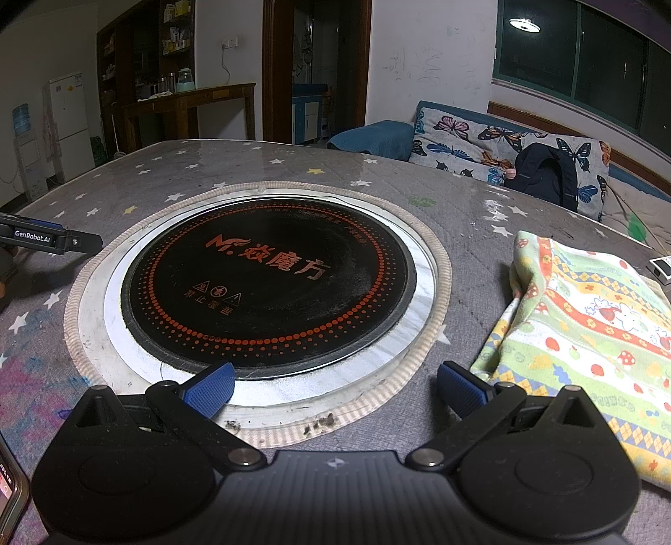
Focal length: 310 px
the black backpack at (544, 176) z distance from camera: 103 cm.
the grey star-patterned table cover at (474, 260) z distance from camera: 25 cm.
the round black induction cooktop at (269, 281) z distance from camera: 22 cm.
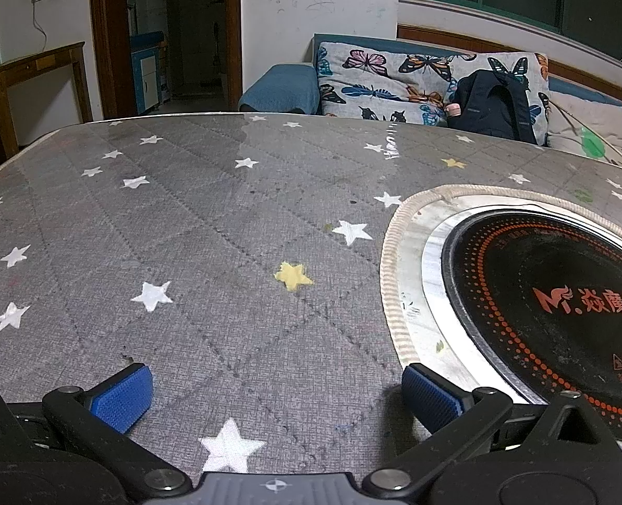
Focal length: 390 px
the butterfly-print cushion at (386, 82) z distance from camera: 149 cm.
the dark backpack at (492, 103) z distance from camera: 126 cm.
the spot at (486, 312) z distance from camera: 19 cm.
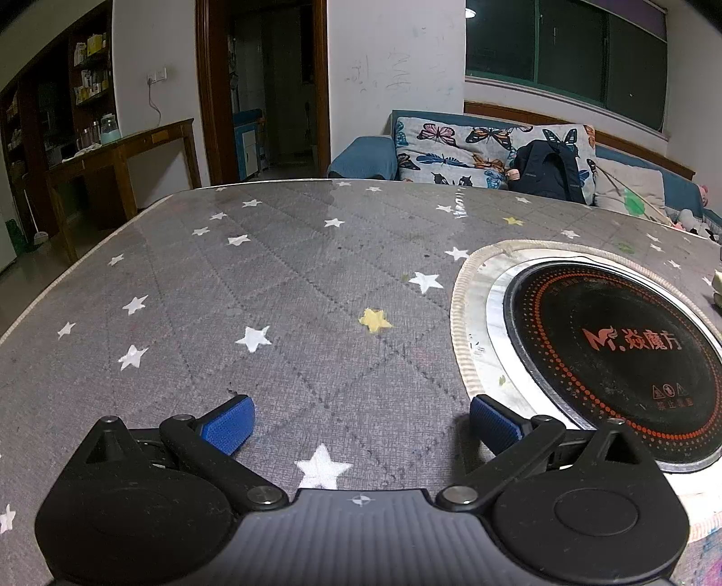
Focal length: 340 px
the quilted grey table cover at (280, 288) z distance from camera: 23 cm.
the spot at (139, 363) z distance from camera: 17 cm.
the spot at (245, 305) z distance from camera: 22 cm.
